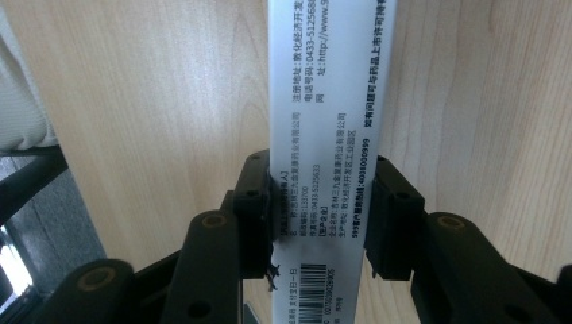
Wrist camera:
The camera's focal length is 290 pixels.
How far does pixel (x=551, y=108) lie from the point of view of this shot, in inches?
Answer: Roughly 6.5 inches
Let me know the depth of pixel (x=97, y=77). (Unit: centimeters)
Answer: Roughly 16.8 centimeters
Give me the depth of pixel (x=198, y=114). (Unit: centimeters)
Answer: Roughly 17.5 centimeters
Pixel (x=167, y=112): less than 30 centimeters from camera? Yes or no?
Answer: Yes
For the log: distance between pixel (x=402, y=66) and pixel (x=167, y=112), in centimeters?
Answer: Roughly 13.7 centimeters
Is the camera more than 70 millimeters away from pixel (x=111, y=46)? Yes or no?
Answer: Yes
